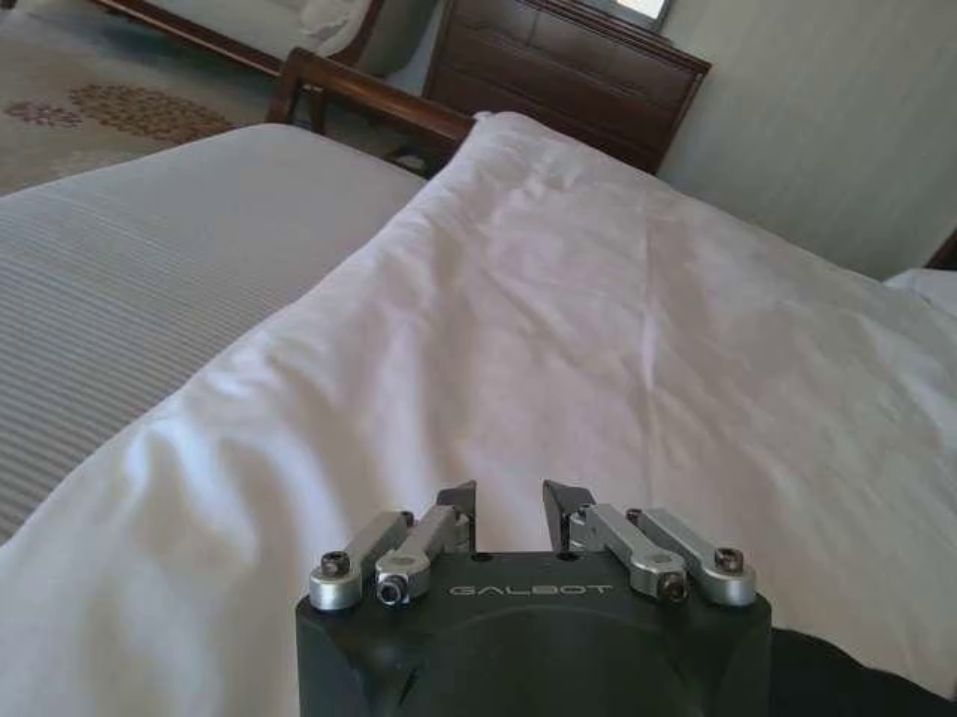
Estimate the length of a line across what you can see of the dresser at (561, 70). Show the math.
Real size ≈ 111.6 cm
Edge pixels: (441, 31), (685, 110)
Apparent size = √((685 − 441)² + (110 − 31)²) = 256 px
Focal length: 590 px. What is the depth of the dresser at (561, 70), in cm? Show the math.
Distance from the camera = focal length × real size ÷ apparent size = 590 × 111.6 ÷ 256 = 257.2 cm
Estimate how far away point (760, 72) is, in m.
2.800
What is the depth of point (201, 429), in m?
0.324
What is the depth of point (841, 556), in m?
0.417
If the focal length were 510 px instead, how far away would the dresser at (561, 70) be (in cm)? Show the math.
Distance from the camera = focal length × real size ÷ apparent size = 510 × 111.6 ÷ 256 = 222.3 cm
